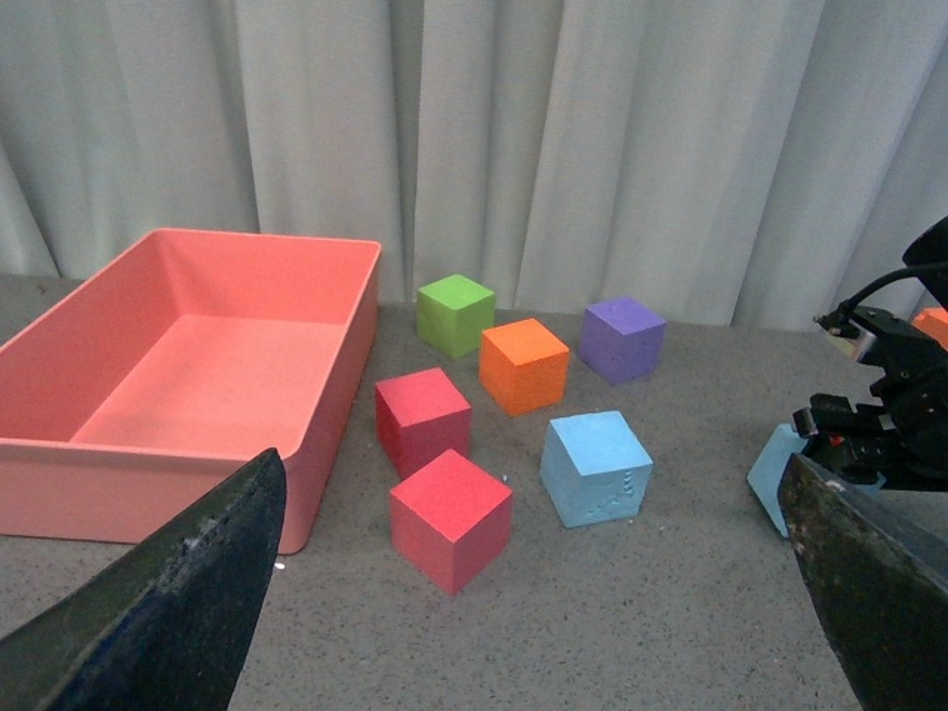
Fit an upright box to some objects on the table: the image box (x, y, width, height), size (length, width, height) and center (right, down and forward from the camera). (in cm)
- red cube: [390, 450, 123, 145]; [6.1, 6.0, 5.9]; [-1.5, 11.8, 40.2] cm

